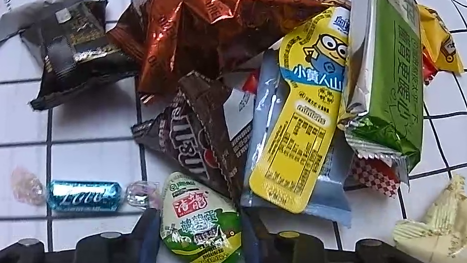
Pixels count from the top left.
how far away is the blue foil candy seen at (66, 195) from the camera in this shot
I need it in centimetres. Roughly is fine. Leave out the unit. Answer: 16
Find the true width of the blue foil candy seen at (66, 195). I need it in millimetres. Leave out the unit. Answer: 14
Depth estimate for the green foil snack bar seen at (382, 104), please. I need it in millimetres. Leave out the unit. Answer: 142
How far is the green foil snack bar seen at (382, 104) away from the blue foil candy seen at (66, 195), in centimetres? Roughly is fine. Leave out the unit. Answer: 14
